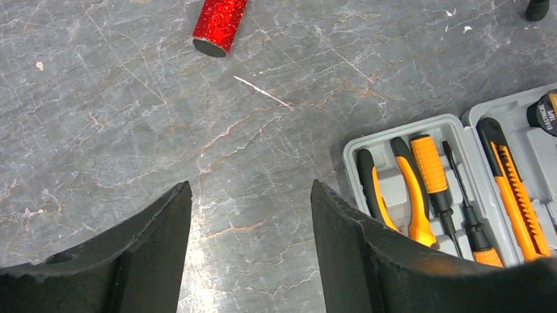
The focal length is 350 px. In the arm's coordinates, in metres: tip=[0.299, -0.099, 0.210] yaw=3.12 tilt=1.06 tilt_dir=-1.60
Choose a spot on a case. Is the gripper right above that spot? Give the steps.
Case: pixel (534, 145)
Going straight down, the gripper lands at: (252, 201)
Error right in the image ≈ 0.277 m
Error up in the image ≈ 0.051 m
Image right, in the arm's axes = (cos(yaw), sin(yaw)) = (cos(3.12), sin(3.12)) = (-1.000, 0.022)
Image up, in the arm's axes = (-sin(yaw), cos(yaw)) = (-0.022, -1.000)
Move = error right × image right + error up × image up = 0.277 × (-1.000, 0.022) + 0.051 × (-0.022, -1.000) = (-0.278, -0.045) m
New position = tip + move = (0.299, -0.099) + (-0.278, -0.045) = (0.021, -0.144) m
Length of the move = √((-0.278)² + (-0.045)²) = 0.282 m
Lined up (within 0.02 m)? 0.282 ≥ 0.02, so no
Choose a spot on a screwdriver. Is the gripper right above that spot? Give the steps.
Screwdriver: pixel (423, 146)
Going straight down, the gripper lands at: (252, 201)
Error right in the image ≈ 0.163 m
Error up in the image ≈ 0.050 m
Image right, in the arm's axes = (cos(yaw), sin(yaw)) = (cos(3.12), sin(3.12)) = (-1.000, 0.022)
Image up, in the arm's axes = (-sin(yaw), cos(yaw)) = (-0.022, -1.000)
Move = error right × image right + error up × image up = 0.163 × (-1.000, 0.022) + 0.050 × (-0.022, -1.000) = (-0.164, -0.046) m
New position = tip + move = (0.299, -0.099) + (-0.164, -0.046) = (0.135, -0.145) m
Length of the move = √((-0.164)² + (-0.046)²) = 0.170 m
Lined up (within 0.02 m)? 0.170 ≥ 0.02, so no
